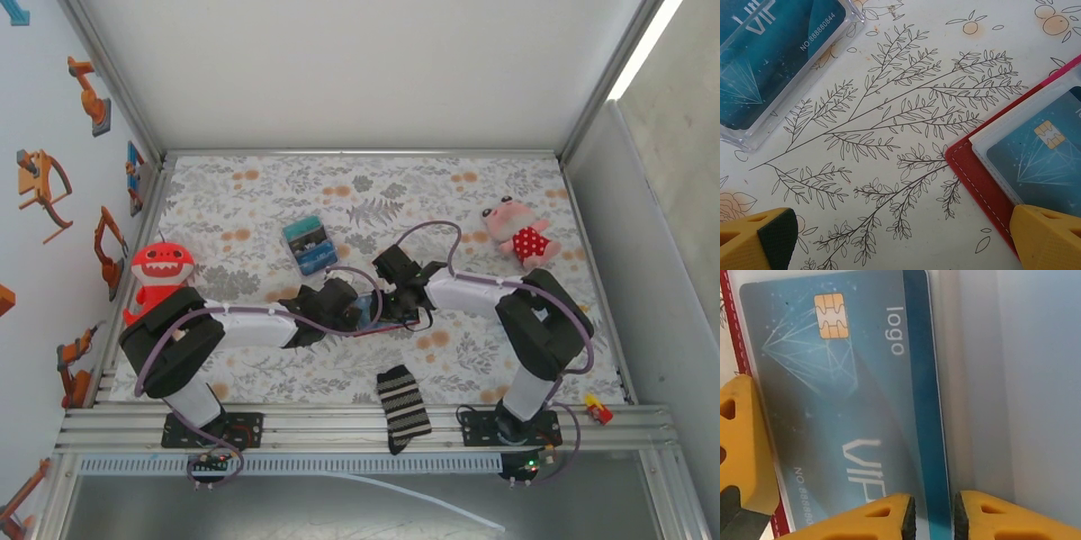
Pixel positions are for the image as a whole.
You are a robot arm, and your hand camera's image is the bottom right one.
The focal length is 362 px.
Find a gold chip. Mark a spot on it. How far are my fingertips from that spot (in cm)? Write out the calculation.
Where the fingertips would meet: pixel (935, 510), depth ≈ 9.4 cm
Gold chip: pixel (832, 316), depth ≈ 8.9 cm
Ahead = object depth - fingertip depth = 8.9 - 9.4 = -0.5 cm
Right of the fingertips ≈ -2.6 cm
Down from the fingertips ≈ -4.9 cm
Distance = sqrt(ahead^2 + right^2 + down^2) = sqrt((-0.5)^2 + (-2.6)^2 + (-4.9)^2) = 5.6 cm
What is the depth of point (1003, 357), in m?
0.082
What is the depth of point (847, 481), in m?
0.103
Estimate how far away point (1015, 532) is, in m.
0.071
